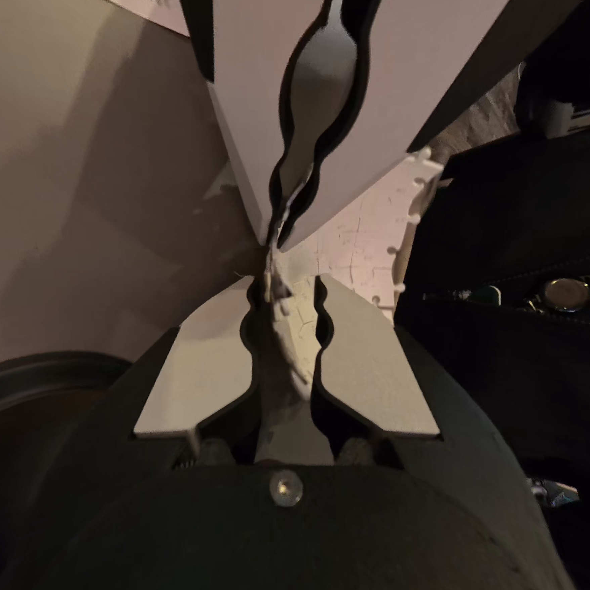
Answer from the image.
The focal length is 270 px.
What's the z-distance of the surface at (125,126) from the camera? Tell me briefly.
=> Roughly 10.7 cm.
I want to know how far the surface at (436,255) is from the camera. Tell me briefly.
=> Looks like 27.6 cm.
camera to the surface at (519,40) distance pls
Answer in a sentence.
=> I'd estimate 6.3 cm.
Estimate the distance between the camera and the surface at (461,516). Tell me briefly.
=> About 4.6 cm.
Who is nearer to the camera, the surface at (136,107) or the surface at (375,96)? Tell me briefly.
=> the surface at (375,96)
Please report the distance between the lens and the surface at (538,50). Answer in a sentence.
=> The surface at (538,50) sits about 26.6 cm away.
